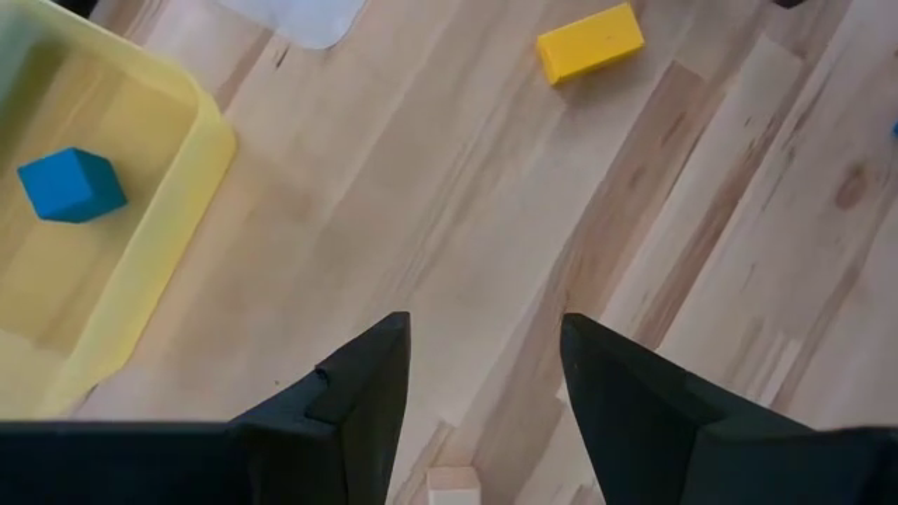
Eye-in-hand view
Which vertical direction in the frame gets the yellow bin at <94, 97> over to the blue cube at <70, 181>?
Down

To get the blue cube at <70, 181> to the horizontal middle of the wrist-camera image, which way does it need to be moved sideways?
Right

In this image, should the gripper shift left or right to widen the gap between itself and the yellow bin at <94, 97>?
Right

